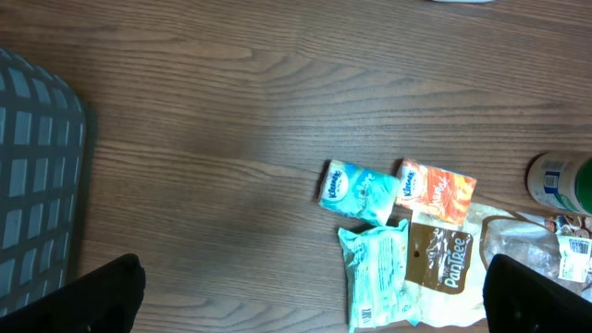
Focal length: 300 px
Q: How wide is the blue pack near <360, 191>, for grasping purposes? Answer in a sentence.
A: I'd put it at 2.1 inches.
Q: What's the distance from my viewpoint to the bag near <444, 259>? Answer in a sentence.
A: It's roughly 13.1 inches from the lens.
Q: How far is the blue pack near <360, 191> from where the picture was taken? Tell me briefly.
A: Estimated at 12.3 inches.
